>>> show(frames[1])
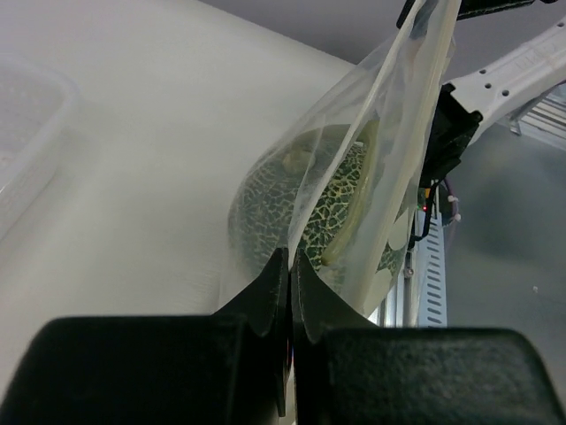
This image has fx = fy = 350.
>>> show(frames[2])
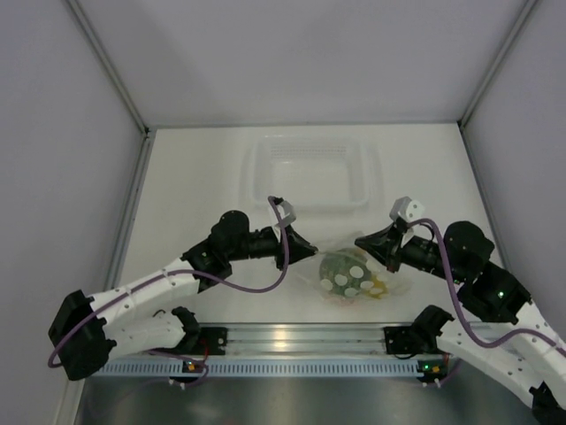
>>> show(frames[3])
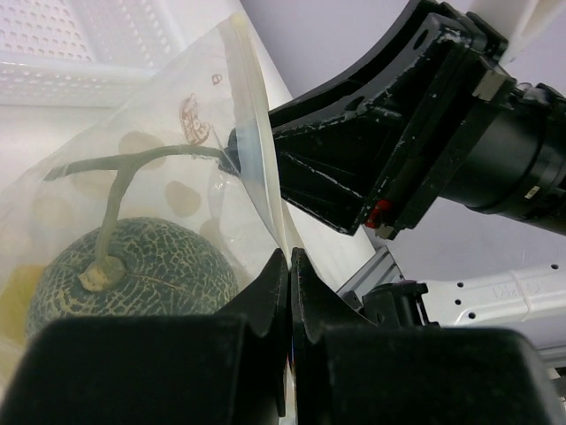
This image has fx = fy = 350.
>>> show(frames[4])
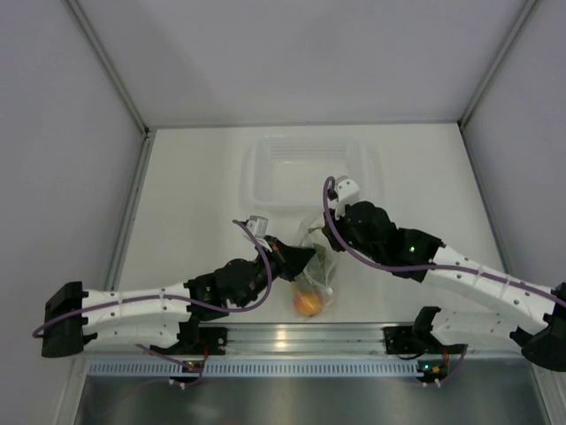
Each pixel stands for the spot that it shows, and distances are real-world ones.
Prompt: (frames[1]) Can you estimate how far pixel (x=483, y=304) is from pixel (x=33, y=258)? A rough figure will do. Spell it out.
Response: Twenty inches.

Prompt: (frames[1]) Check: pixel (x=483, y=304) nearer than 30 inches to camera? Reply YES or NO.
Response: YES.

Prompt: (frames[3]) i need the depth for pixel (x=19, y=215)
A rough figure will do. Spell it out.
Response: Eleven inches.

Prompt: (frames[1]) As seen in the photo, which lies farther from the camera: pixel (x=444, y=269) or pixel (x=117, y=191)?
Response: Pixel (x=444, y=269).

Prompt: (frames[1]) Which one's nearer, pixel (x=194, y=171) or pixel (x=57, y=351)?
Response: Pixel (x=57, y=351).

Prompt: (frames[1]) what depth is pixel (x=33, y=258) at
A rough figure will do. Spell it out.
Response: Twelve inches.

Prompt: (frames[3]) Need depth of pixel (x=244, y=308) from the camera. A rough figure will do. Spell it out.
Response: Three inches.

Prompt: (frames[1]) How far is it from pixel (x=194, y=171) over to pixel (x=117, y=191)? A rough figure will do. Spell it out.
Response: Three inches.

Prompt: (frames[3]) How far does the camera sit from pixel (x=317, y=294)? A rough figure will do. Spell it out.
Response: Four inches.

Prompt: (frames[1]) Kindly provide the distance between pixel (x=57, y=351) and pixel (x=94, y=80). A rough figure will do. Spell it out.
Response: Twenty inches.

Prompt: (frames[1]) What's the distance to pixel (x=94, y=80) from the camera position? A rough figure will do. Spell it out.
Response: Seventeen inches.

